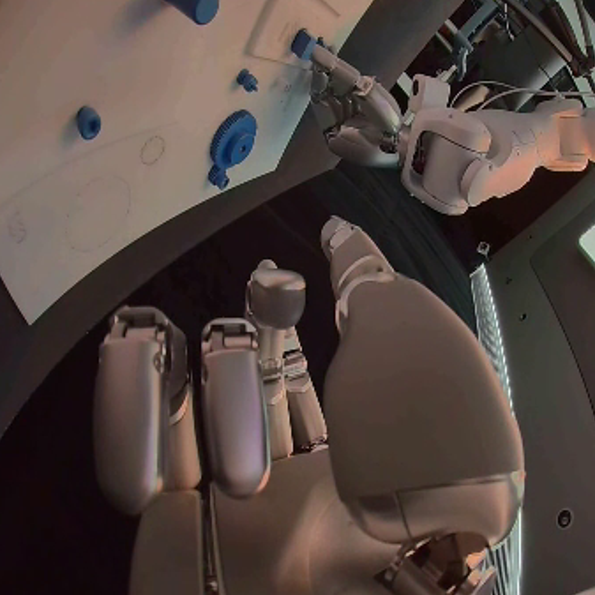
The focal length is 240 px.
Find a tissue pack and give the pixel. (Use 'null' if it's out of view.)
null
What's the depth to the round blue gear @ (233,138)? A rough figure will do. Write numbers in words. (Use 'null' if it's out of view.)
Two hundred thirty-three millimetres.
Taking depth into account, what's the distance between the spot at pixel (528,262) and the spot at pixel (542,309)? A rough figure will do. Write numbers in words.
Six hundred twenty-three millimetres.
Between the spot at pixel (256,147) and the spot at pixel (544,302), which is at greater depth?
The spot at pixel (544,302).
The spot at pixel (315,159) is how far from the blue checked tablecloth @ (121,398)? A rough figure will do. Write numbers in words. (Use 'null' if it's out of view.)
null
